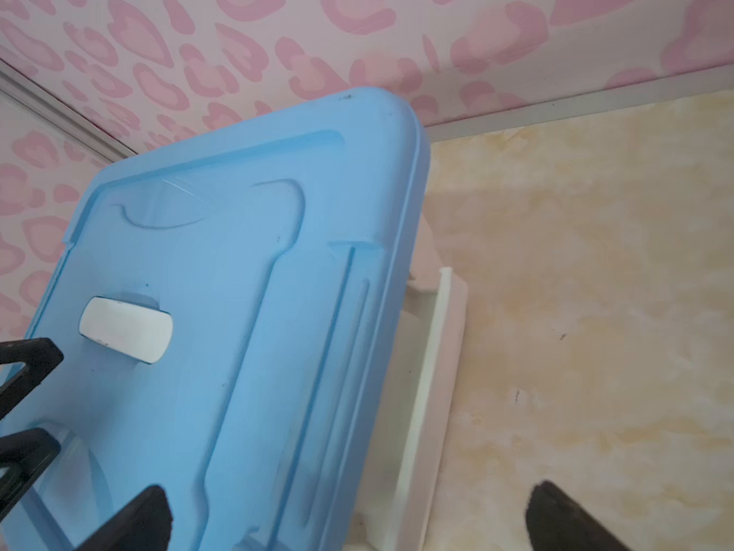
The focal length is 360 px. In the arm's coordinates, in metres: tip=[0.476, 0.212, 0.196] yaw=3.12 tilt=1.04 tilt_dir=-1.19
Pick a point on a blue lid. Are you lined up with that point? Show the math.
Blue lid: at (249, 230)
Going straight down, the gripper lands at: (500, 493)
Error right in the image ≈ -0.053 m
Error up in the image ≈ 0.106 m
Image right, in the arm's axes = (cos(yaw), sin(yaw)) = (cos(3.12), sin(3.12)) = (-1.000, 0.022)
Image up, in the arm's axes = (-sin(yaw), cos(yaw)) = (-0.022, -1.000)
Move = error right × image right + error up × image up = -0.053 × (-1.000, 0.022) + 0.106 × (-0.022, -1.000) = (0.051, -0.107) m
Target = tip + move = (0.476, 0.212) + (0.051, -0.107) = (0.527, 0.105) m
Length of the move = √(0.051² + (-0.107)²) = 0.119 m
Lined up (within 0.02 m)? 0.119 ≥ 0.02, so no
